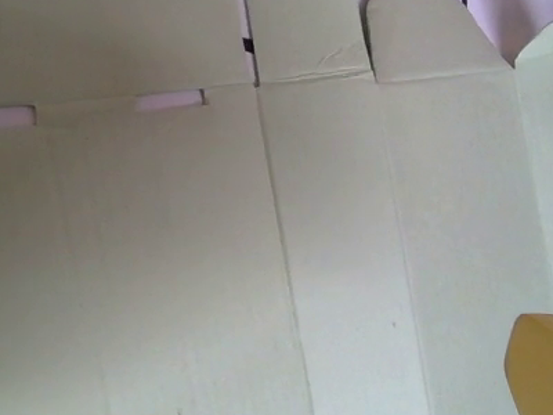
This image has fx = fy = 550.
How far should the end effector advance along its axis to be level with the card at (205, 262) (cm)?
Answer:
Roughly 4.5 centimeters.
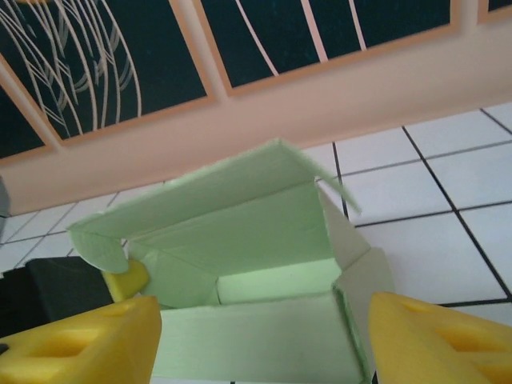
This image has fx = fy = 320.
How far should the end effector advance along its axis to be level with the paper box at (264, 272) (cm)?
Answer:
Roughly 13.5 centimeters.
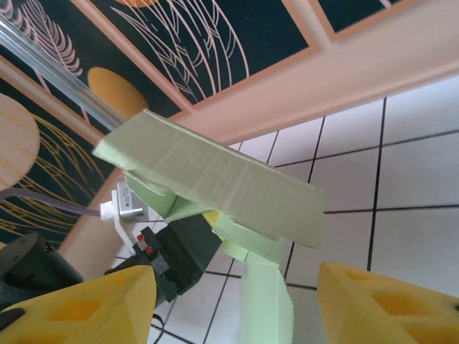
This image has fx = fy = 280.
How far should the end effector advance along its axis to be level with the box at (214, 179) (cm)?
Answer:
Roughly 3.5 centimeters.
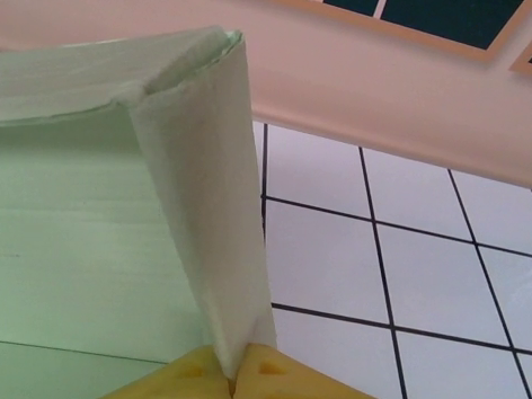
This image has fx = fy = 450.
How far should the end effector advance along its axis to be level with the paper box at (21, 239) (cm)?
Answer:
Roughly 5.9 centimeters.
